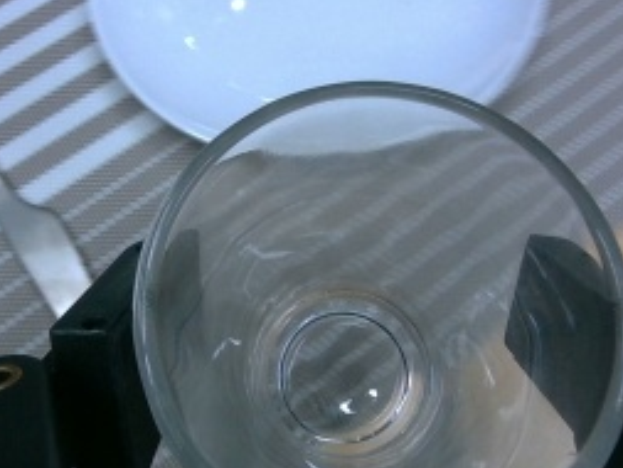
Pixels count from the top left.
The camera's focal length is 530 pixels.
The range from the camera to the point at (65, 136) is 23.3cm.
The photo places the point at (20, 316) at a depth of 21.0cm.
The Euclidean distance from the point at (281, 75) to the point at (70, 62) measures 9.9cm.
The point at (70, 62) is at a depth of 24.5cm.
